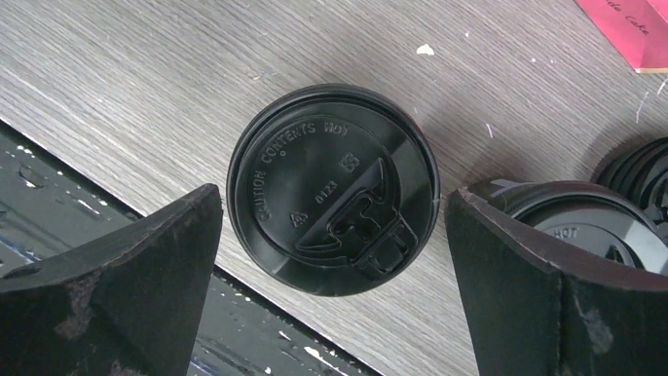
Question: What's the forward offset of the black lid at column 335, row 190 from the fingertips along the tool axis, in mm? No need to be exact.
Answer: 12 millimetres

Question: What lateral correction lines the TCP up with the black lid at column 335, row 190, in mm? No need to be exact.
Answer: Right: 1 millimetre

